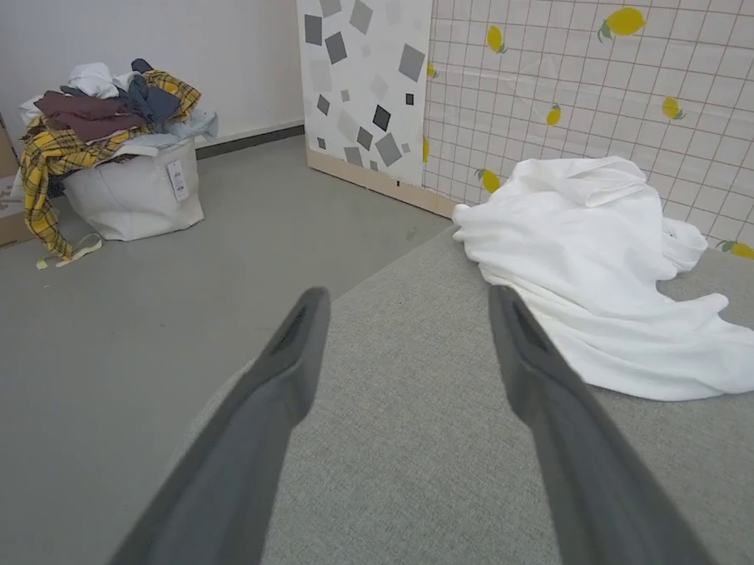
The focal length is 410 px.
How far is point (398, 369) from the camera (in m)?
0.30
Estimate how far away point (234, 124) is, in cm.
180.3
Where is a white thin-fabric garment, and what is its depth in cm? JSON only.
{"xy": [570, 238], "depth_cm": 34.1}
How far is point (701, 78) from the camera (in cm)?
77.2
